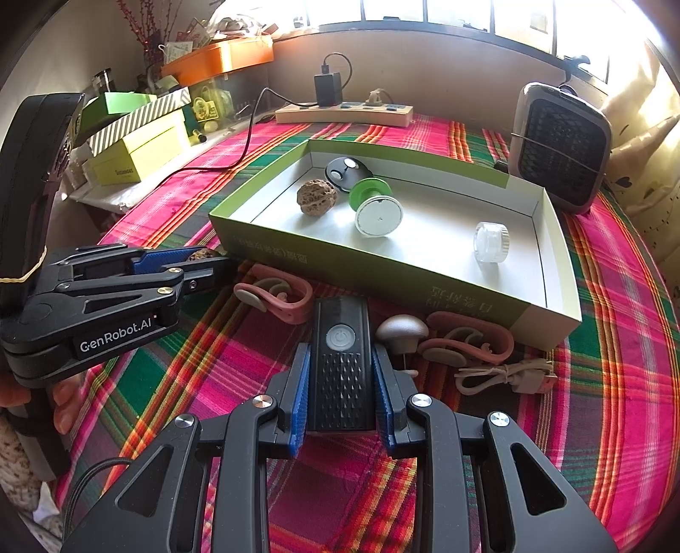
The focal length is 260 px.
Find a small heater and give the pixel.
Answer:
(561, 147)

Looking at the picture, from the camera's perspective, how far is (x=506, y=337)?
111 mm

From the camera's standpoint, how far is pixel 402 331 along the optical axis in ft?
0.371

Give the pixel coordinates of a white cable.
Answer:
(506, 377)

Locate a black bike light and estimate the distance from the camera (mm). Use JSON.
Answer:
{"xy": [341, 362], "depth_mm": 106}

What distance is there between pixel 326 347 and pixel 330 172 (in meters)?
0.160

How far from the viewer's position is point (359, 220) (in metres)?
0.172

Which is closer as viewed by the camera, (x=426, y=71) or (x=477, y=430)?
(x=477, y=430)

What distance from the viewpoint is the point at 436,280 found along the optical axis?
0.118 m

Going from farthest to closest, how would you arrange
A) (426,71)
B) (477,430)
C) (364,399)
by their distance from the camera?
(426,71) → (364,399) → (477,430)

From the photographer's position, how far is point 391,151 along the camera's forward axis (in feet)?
0.710

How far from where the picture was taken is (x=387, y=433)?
0.071 meters

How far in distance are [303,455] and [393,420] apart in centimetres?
5.7

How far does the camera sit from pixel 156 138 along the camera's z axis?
1.111 ft

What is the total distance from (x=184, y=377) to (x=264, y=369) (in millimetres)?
52

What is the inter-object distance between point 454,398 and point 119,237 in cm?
36.9

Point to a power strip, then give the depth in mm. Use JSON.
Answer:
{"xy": [344, 114], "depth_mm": 381}

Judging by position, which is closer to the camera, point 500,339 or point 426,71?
point 500,339

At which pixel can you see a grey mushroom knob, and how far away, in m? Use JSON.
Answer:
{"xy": [402, 332], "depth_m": 0.113}

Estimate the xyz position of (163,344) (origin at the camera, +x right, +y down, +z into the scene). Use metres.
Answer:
(-0.115, 0.039, 0.142)

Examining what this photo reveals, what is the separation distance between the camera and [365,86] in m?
0.460

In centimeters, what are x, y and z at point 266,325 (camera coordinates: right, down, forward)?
(-4.2, 2.3, 14.8)
